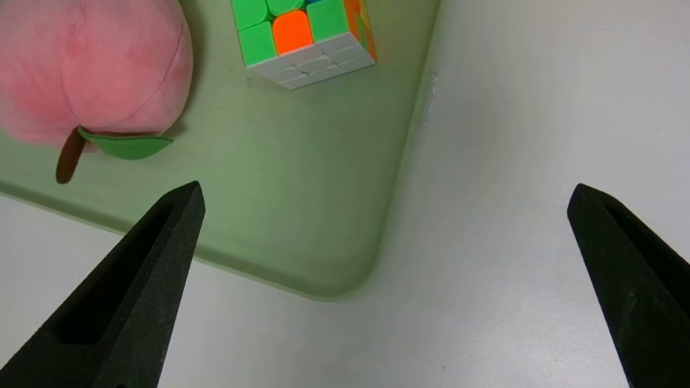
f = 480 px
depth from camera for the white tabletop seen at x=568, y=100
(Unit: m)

Approximately 0.248 m.

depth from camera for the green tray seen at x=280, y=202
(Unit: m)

Approximately 0.290 m.

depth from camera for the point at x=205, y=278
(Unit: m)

Approximately 0.306 m.

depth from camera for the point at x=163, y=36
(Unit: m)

Approximately 0.254 m.

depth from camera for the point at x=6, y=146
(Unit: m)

Approximately 0.353 m.

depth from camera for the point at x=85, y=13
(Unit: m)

Approximately 0.235 m.

